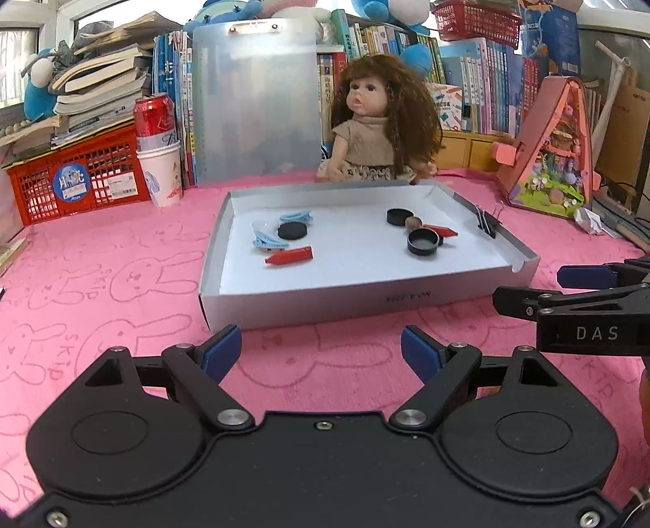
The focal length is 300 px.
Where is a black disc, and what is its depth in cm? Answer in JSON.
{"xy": [292, 230], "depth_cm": 33.6}
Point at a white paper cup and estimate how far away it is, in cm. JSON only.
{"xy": [161, 163], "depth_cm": 40.9}
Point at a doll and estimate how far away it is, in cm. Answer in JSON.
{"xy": [386, 129], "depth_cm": 43.7}
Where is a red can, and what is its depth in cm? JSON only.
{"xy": [154, 116], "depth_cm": 36.3}
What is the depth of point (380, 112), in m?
0.421
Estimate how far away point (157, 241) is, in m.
0.341
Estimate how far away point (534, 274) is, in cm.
24.6
